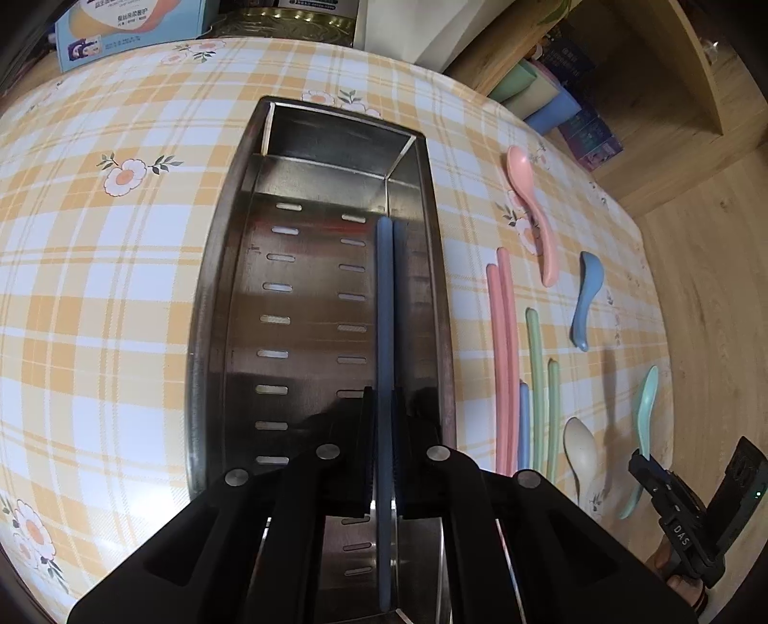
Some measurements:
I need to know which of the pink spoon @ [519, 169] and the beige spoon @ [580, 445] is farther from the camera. The pink spoon
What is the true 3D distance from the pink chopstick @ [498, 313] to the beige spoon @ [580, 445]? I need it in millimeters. Approx. 137 mm
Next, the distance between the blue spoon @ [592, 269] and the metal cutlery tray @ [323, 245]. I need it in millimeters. Approx. 270 mm
